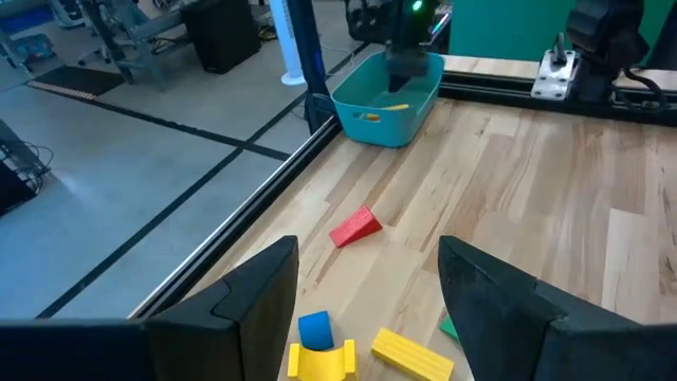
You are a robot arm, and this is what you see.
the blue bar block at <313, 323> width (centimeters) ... 3
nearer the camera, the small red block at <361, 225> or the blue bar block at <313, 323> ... blue bar block
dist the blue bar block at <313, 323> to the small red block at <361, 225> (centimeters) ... 13
